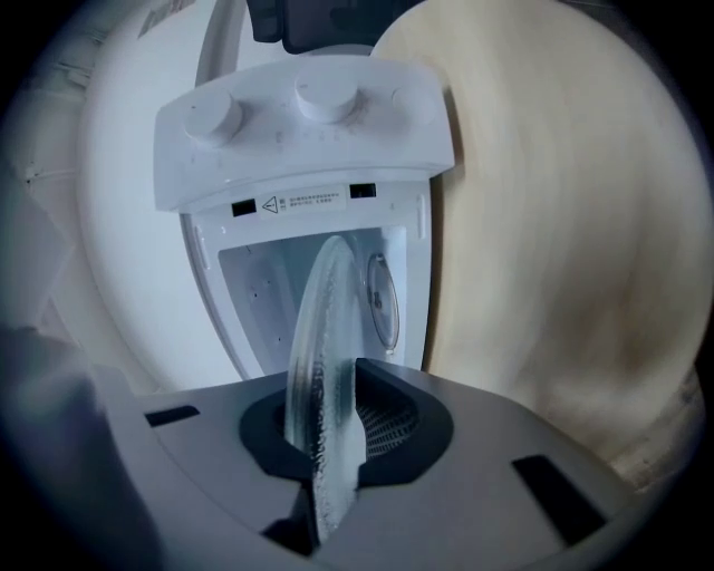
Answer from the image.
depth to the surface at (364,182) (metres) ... 0.128
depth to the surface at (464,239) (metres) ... 0.133
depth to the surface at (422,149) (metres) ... 0.098
